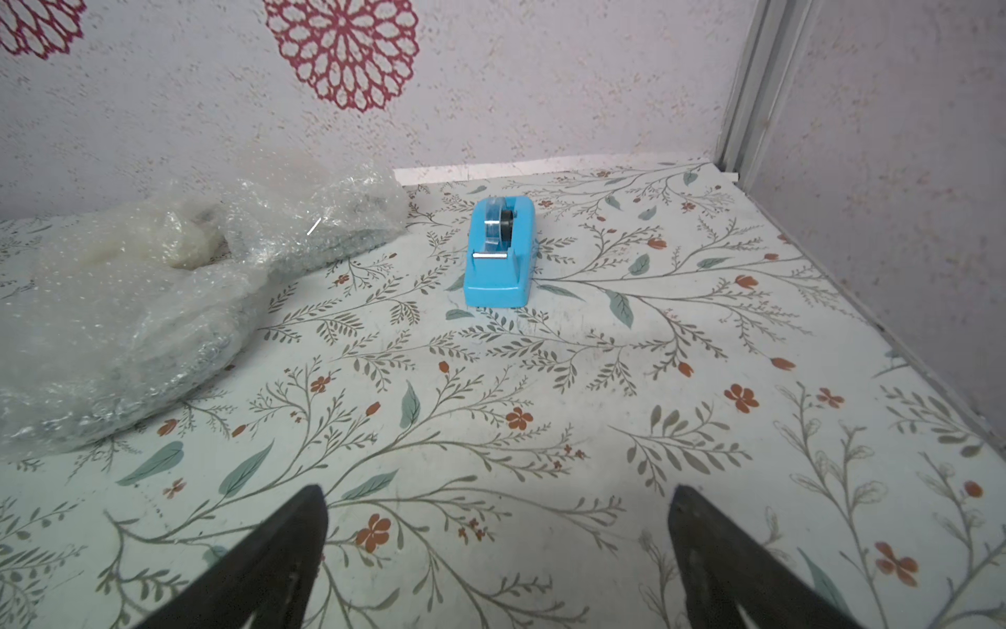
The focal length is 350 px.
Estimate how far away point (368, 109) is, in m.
0.450
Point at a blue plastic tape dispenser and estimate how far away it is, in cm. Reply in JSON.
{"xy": [501, 234], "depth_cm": 28.5}
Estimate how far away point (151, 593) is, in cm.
16.4
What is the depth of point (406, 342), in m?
0.261
